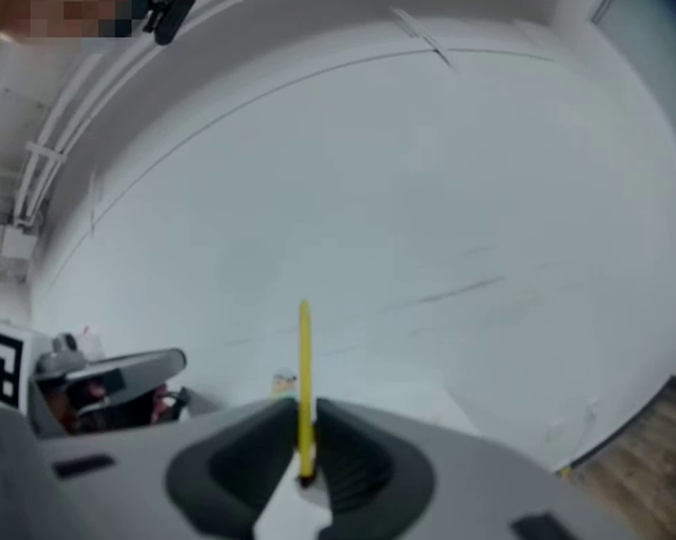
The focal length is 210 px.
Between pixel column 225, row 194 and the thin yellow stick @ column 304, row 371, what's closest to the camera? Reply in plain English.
The thin yellow stick @ column 304, row 371 sits closer.

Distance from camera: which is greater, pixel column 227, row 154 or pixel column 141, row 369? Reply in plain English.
It's pixel column 227, row 154.

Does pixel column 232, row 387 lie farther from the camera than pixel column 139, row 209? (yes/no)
no

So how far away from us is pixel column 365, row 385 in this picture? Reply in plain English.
Roughly 652 mm from the viewpoint.

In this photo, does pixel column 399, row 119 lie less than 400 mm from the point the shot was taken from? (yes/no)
no

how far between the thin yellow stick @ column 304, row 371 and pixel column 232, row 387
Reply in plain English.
Approximately 857 mm.

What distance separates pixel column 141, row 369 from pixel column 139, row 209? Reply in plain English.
Looks like 1341 mm.

